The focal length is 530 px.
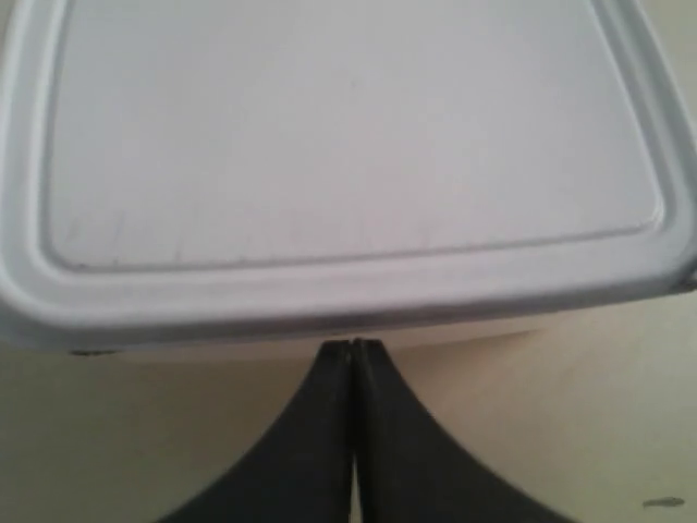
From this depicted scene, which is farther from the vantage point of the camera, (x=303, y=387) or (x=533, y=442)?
(x=533, y=442)

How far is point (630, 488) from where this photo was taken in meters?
0.167

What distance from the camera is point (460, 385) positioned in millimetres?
175

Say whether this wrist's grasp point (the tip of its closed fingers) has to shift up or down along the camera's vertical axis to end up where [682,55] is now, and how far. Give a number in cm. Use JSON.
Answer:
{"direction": "up", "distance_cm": 11.5}

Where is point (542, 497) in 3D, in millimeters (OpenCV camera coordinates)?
(59, 79, 164)

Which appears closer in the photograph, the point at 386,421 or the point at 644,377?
the point at 386,421

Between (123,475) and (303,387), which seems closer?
(303,387)

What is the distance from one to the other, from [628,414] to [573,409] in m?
0.019

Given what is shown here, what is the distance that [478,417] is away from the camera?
172 mm

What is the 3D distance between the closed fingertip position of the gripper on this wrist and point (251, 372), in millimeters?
62

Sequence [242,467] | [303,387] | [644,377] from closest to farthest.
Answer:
[242,467], [303,387], [644,377]

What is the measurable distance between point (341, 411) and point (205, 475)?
3.68 inches

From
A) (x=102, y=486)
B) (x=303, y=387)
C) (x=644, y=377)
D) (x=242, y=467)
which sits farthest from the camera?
(x=644, y=377)

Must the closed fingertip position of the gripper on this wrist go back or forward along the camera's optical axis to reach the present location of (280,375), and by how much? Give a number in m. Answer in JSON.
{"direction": "forward", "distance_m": 0.053}

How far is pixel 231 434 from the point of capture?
0.538 feet

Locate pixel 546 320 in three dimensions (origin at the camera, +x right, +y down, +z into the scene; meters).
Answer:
(0.069, 0.029, 0.186)

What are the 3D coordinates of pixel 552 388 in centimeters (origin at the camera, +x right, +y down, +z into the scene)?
(6.8, 5.0, 17.8)

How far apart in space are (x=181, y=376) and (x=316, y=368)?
0.280ft

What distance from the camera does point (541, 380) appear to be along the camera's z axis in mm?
178

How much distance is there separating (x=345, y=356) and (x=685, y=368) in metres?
0.142

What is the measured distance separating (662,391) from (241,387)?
0.139 m

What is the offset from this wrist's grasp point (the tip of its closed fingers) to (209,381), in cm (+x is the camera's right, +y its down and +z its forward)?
(-4.5, 1.4, 5.0)

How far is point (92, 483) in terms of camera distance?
0.509ft

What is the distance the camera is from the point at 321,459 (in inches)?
2.82

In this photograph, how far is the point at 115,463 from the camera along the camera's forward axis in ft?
0.517

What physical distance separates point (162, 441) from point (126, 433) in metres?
0.011

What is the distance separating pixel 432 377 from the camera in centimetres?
17.5
